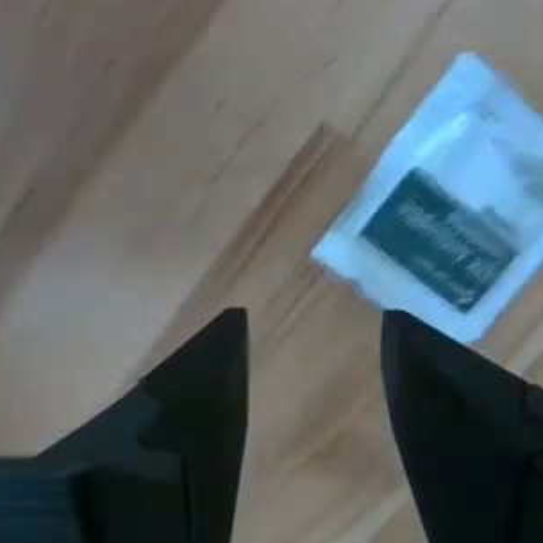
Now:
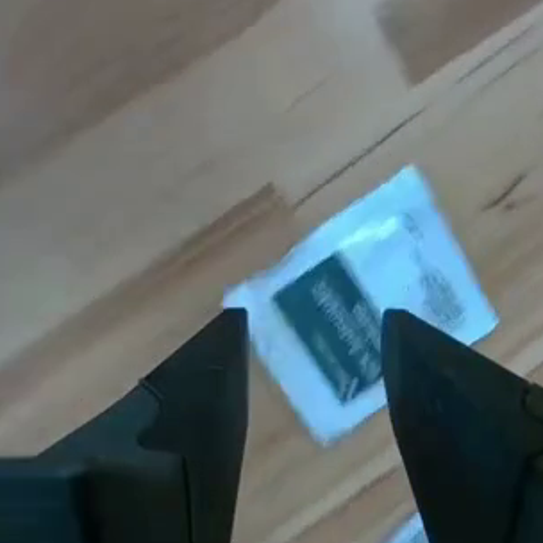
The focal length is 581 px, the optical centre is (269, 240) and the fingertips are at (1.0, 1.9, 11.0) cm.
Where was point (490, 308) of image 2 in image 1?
out of view
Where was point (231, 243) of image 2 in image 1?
[304, 193]
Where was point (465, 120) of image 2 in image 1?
out of view
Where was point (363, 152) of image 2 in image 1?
[410, 53]
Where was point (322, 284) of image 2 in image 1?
[407, 205]
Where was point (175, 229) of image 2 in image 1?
[246, 198]
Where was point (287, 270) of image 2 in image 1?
[368, 201]
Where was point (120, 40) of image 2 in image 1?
[131, 26]
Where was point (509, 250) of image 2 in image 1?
out of view
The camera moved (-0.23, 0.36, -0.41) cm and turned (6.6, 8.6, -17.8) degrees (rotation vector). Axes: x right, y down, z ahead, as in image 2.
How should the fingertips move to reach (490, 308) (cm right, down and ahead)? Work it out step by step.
Same point in image 1: out of view, so can't triangulate
Estimated depth ≈ 16.5 cm
Right of the camera = (x − centre x) × depth / focal length = (490 − 269) × 16.5 / 581 = 6.3 cm
Down from the camera = (y − centre y) × depth / focal length = (308 − 240) × 16.5 / 581 = 1.9 cm
From the fingertips = (right, down, depth) − fingertips = (6.3, 1.9, 16.5) − (1.0, 1.9, 11.0) = (5.3, 0.0, 5.5) cm
Between the fingers? no
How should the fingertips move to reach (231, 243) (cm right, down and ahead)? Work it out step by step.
Same point in image 1: (304, 193)
Lens distortion: small
Without the rotation = (304, 193) rotated by (-6.6, -8.6, 17.8) degrees = (220, 259)
Disparity in y = 259 − 243 = 16 px
Pixels from centre = 259 − 240 = 19 px
Depth = (focal length × move down − pixels from centre × move ahead) / disparity = (581 × 0.36 − 19 × (-0.41)) / 16 = (209.16 − (-7.79)) / 16 = 216.95 / 16 = 13.6 cm
Right of the camera = (x − centre x) × depth / focal length = (231 − 269) × 13.6 / 581 = -0.9 cm
Down from the camera = (y − centre y) × depth / focal length = (243 − 240) × 13.6 / 581 = 0.1 cm
From the fingertips = (right, down, depth) − fingertips = (-0.9, 0.1, 13.6) − (1.0, 1.9, 11.0) = (-1.9, -1.8, 2.6) cm
Between the fingers? no
